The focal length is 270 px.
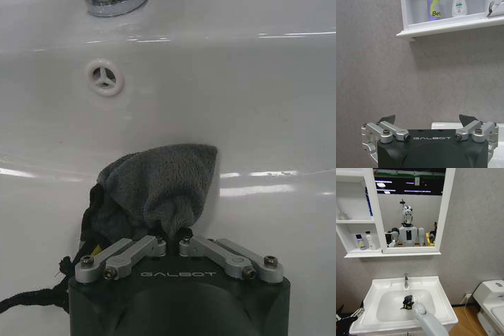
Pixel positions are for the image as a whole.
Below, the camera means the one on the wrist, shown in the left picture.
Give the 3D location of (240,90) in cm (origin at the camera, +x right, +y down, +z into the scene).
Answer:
(4.8, -5.1, 18.2)

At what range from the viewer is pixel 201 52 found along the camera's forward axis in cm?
17.0

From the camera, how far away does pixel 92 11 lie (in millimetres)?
198

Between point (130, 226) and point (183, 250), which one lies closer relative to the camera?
point (183, 250)

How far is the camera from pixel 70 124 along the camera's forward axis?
222 millimetres

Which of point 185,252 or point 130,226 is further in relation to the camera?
point 130,226

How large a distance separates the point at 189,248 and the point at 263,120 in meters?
0.107

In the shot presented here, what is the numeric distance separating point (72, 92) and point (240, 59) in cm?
12.3

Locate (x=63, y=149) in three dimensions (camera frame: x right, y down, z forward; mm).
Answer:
(-93, -16, 238)

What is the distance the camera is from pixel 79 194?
0.243 meters

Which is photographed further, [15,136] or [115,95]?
[15,136]

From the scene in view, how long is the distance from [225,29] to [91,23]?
9.6 centimetres

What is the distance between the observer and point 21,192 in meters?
0.253

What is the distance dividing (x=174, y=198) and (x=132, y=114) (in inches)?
2.90

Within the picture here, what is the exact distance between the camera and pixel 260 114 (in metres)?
0.195

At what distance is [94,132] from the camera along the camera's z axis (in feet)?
0.730

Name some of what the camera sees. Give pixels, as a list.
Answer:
- towel [155, 189]

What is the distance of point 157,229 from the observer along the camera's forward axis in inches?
6.88
